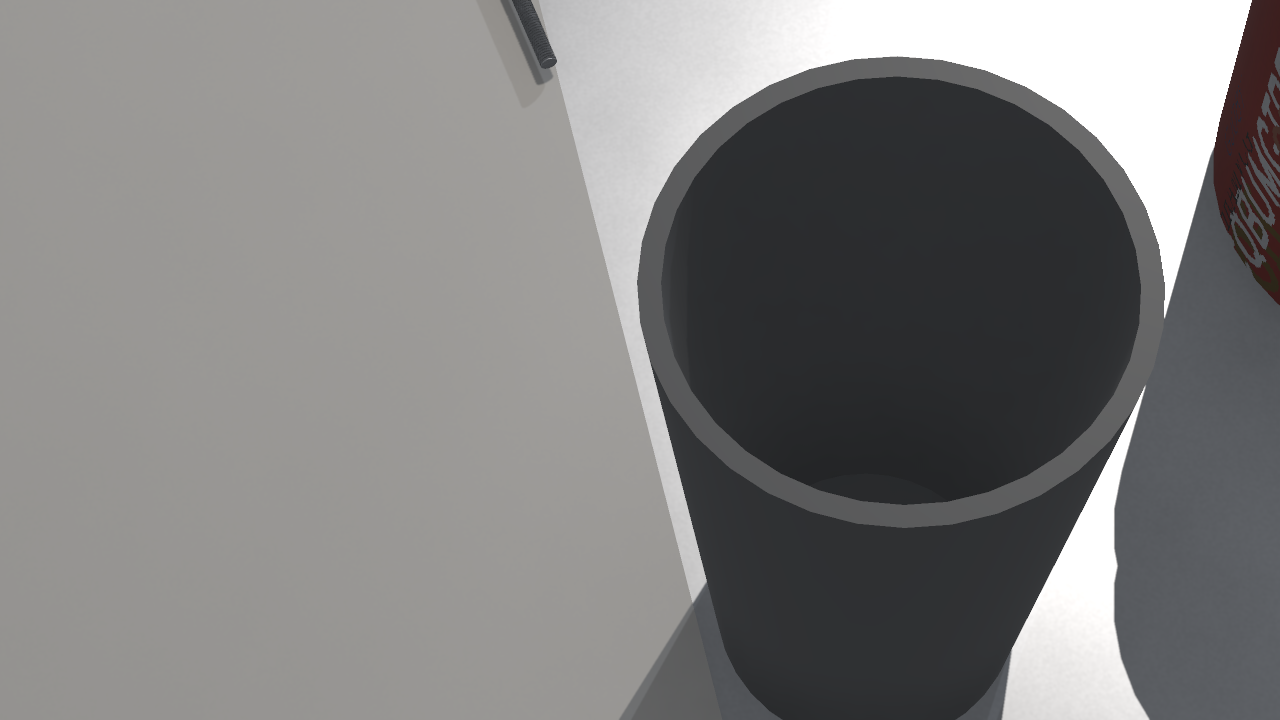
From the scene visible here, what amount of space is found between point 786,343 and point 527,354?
0.067 metres

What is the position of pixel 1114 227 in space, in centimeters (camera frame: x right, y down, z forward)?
(6.0, -1.7, 43.1)

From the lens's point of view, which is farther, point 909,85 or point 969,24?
point 969,24

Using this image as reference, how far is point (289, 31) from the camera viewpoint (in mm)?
567

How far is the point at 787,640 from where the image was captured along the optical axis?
1.540 ft

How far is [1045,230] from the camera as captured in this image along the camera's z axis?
1.476ft

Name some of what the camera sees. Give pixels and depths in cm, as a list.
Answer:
- bolt (535,33): 56.1 cm

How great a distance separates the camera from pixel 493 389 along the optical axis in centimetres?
53.8

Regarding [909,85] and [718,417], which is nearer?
[909,85]

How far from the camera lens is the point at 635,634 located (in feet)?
1.705

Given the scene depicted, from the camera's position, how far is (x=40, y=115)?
1.841 ft

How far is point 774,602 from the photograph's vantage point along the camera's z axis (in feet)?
1.493

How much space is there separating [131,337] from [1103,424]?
7.44 inches

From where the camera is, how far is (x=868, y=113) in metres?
0.443

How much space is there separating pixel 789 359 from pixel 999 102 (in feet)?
0.225

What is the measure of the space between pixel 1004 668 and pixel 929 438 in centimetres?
3.7

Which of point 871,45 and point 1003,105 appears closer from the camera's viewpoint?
point 1003,105

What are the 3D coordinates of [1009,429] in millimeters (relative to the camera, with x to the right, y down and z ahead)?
(54, 10, 492)
